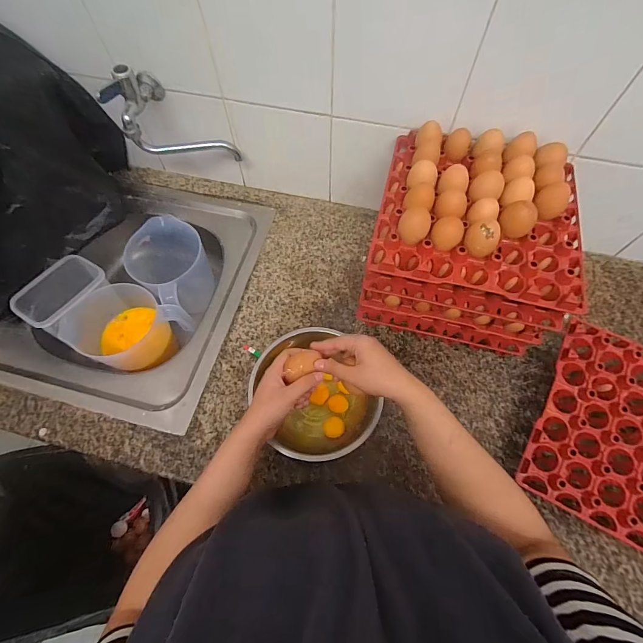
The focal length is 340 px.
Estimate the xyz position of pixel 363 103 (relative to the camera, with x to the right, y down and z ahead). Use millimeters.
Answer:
(70, -368, 578)

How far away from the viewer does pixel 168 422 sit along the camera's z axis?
57.2 cm

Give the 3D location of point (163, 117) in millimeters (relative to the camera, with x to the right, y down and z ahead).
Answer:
(-311, -403, 677)

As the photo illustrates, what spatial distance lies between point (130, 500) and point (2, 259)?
79.6cm

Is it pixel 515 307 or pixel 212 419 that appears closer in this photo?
pixel 515 307

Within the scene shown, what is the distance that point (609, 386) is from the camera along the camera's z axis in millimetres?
532

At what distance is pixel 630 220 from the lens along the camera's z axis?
2.083ft

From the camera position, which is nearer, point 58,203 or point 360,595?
point 360,595

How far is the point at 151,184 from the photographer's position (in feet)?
2.63

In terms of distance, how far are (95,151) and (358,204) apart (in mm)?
579

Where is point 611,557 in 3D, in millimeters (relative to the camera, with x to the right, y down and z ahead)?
(410, 334, 486)

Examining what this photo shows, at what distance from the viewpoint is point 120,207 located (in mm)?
676

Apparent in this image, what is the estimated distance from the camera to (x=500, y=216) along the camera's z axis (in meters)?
0.49

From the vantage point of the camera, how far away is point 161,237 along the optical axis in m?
0.74

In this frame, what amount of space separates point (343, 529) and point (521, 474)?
1.171ft

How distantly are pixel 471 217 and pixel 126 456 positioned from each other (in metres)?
0.64

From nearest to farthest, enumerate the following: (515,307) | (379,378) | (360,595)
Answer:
(360,595), (379,378), (515,307)

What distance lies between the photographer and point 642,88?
0.46 metres

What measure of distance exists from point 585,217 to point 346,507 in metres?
0.72

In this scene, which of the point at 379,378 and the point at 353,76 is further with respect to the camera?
the point at 353,76

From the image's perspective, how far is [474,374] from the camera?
601 mm

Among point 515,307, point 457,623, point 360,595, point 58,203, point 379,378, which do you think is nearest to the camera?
point 457,623

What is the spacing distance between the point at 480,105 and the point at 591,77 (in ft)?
0.45
